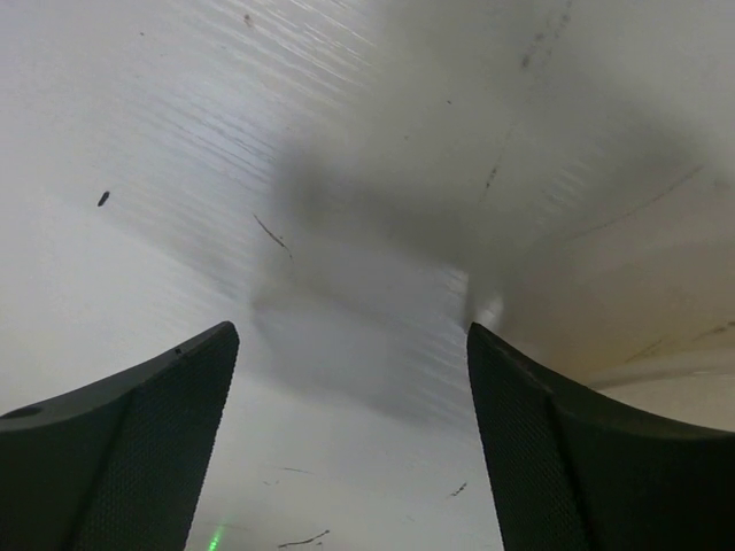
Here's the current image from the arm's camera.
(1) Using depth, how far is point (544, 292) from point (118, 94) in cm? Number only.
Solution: 13.6
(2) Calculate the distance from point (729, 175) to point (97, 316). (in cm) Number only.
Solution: 20.8
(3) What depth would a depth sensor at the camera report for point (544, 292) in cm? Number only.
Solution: 13.9
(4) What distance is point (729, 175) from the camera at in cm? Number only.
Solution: 11.3
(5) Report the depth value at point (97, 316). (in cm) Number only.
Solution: 17.2
